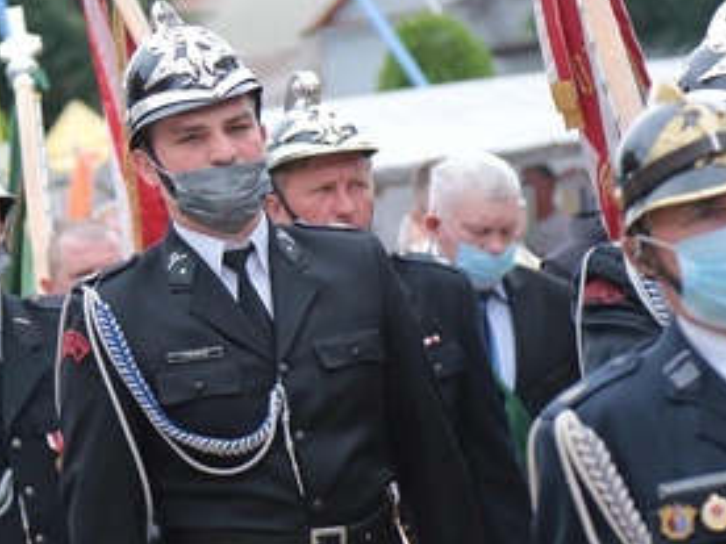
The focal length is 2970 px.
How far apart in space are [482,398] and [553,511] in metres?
2.50

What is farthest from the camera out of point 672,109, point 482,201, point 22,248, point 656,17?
point 656,17

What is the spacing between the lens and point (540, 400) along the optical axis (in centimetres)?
887

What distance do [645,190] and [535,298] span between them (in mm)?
4422

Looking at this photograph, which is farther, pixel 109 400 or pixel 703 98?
pixel 109 400

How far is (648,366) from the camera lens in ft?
15.1

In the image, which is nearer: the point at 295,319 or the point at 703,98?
the point at 703,98

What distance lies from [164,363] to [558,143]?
17017mm

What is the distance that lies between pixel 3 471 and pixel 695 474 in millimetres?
3088

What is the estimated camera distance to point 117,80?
942 cm

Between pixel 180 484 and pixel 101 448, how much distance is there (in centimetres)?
18

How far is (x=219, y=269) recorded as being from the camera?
6.13m

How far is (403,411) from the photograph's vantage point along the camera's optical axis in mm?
6182

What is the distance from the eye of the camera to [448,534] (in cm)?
619

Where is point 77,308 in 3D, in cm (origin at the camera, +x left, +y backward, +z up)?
(59, -617, -8)

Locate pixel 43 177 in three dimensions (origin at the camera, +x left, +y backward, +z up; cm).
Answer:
(102, -943, 30)

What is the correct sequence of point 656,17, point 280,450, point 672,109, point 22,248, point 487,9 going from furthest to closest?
point 487,9 → point 656,17 → point 22,248 → point 280,450 → point 672,109

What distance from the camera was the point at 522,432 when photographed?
28.9 ft

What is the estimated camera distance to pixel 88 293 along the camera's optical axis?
20.2 ft

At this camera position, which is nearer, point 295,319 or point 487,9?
point 295,319

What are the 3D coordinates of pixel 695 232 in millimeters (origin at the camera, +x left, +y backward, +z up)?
(-498, -4485, 59)

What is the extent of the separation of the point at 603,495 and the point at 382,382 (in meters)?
1.69

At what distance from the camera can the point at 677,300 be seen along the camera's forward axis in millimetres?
4575
